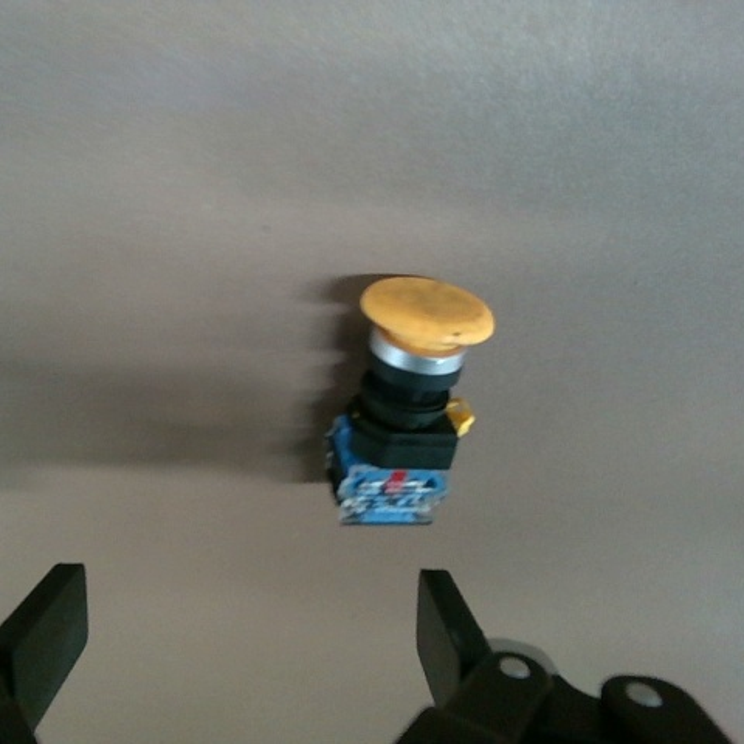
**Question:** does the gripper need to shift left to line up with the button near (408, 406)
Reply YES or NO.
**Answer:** NO.

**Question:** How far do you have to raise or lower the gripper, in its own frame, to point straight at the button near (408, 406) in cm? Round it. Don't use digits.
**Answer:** Up five centimetres.

